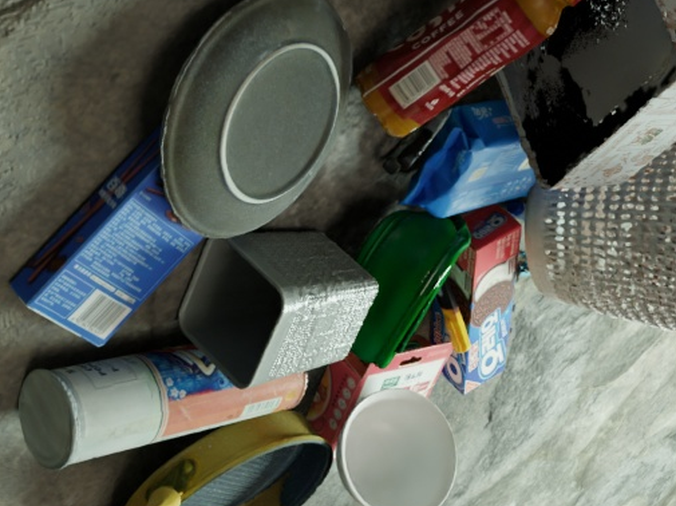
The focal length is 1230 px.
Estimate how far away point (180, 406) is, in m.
0.883
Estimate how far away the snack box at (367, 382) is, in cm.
114.3
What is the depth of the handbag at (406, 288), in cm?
101.6
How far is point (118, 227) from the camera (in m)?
0.808
